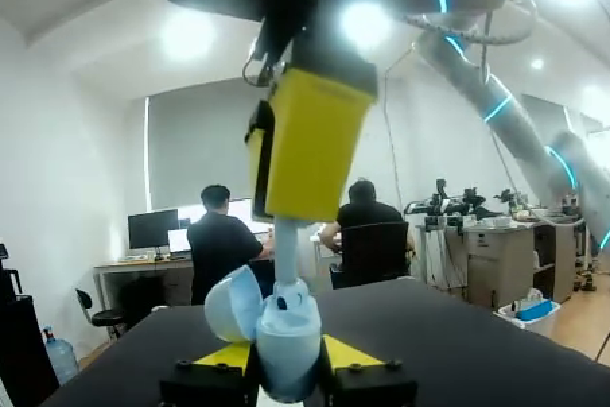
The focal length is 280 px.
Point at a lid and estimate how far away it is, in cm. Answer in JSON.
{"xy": [236, 303], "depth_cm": 10.2}
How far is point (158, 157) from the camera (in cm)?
266.7
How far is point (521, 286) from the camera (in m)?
1.284
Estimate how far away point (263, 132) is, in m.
0.103
